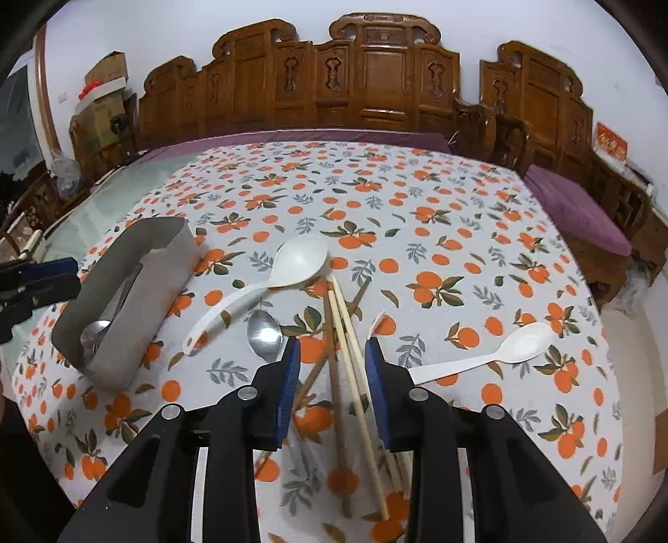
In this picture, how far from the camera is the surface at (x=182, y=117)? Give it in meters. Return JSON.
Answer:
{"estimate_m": 1.195}
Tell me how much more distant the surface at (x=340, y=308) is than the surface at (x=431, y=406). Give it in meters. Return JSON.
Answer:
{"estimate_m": 0.164}
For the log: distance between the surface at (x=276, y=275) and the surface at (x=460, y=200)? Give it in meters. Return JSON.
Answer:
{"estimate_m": 0.312}
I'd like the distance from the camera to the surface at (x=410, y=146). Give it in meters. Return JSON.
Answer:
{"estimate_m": 0.864}
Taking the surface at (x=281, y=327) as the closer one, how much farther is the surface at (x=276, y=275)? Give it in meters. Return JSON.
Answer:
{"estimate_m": 0.035}
